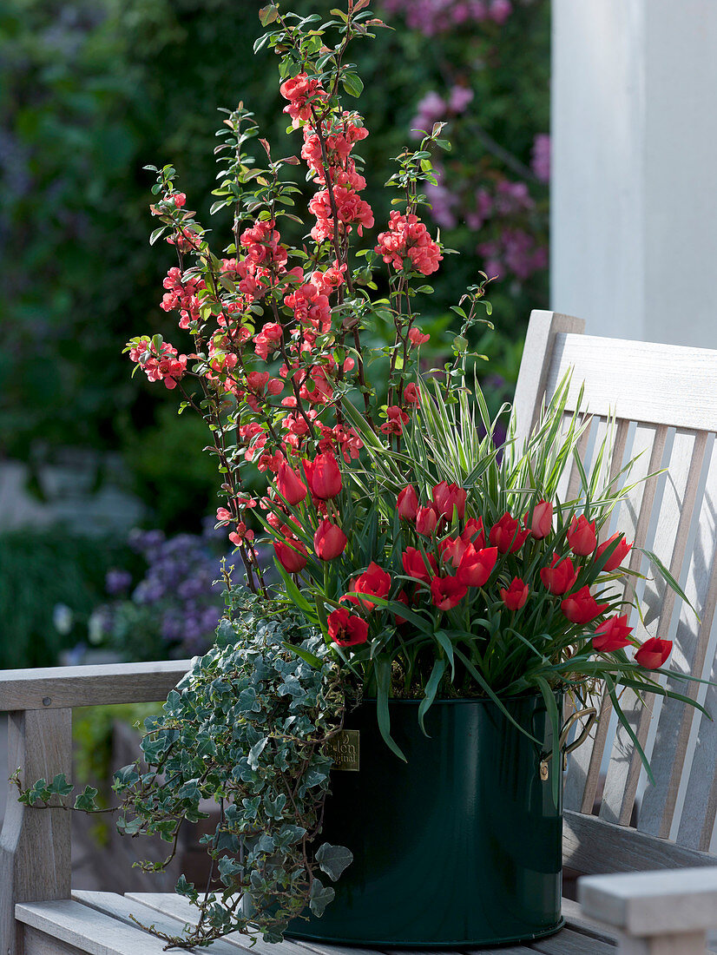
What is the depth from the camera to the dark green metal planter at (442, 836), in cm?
368.4
